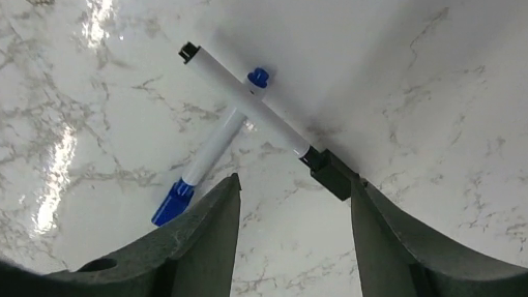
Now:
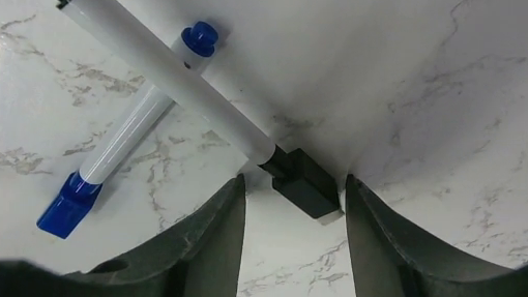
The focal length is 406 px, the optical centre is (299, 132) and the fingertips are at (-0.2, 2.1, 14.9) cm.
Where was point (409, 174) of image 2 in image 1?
[409, 165]
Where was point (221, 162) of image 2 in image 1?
[274, 167]
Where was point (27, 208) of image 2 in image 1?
[144, 211]
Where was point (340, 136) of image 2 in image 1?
[354, 138]
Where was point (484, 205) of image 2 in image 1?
[472, 187]
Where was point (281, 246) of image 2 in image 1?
[323, 237]
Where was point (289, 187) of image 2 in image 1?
[321, 173]
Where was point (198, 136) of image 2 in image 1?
[258, 147]
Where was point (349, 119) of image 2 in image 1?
[358, 125]
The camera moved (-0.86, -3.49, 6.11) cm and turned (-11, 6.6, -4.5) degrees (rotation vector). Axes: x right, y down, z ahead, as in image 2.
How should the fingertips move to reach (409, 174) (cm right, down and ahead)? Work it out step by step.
Same point in image 1: (409, 165)
Lens distortion: small
Without the rotation = (409, 165) rotated by (11, -6.6, 4.5) degrees = (360, 93)
Disparity in y = 93 − 174 = -81 px
Pixels from centre = 93 − 132 = -39 px
Depth = (focal length × move down − pixels from centre × move ahead) ÷ disparity = (406 × (-3.49) − (-39) × 6.11) ÷ (-81) = (-1416.94 − (-238.29)) ÷ (-81) = -1178.65 ÷ (-81) = 14.6 cm
Right of the camera = (x − centre x) × depth ÷ focal length = (409 − 299) × 14.6 ÷ 406 = 4.0 cm
Down from the camera = (y − centre y) × depth ÷ focal length = (174 − 132) × 14.6 ÷ 406 = 1.5 cm
From the fingertips = (right, down, depth) − fingertips = (4.0, 1.5, 14.6) − (-0.2, 2.1, 14.9) = (4.2, -0.6, -0.3) cm
Between the fingers? maybe
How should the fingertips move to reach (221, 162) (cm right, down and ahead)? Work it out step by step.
Same point in image 1: (274, 167)
Lens distortion: small
Without the rotation = (274, 167) rotated by (11, -6.6, 4.5) degrees = (227, 85)
Disparity in y = 85 − 162 = -77 px
Pixels from centre = 85 − 132 = -47 px
Depth = (focal length × move down − pixels from centre × move ahead) ÷ disparity = (406 × (-3.49) − (-47) × 6.11) ÷ (-77) = (-1416.94 − (-287.17)) ÷ (-77) = -1129.77 ÷ (-77) = 14.7 cm
Right of the camera = (x − centre x) × depth ÷ focal length = (221 − 299) × 14.7 ÷ 406 = -2.8 cm
Down from the camera = (y − centre y) × depth ÷ focal length = (162 − 132) × 14.7 ÷ 406 = 1.1 cm
From the fingertips = (right, down, depth) − fingertips = (-2.8, 1.1, 14.7) − (-0.2, 2.1, 14.9) = (-2.6, -1.0, -0.2) cm
Between the fingers? maybe
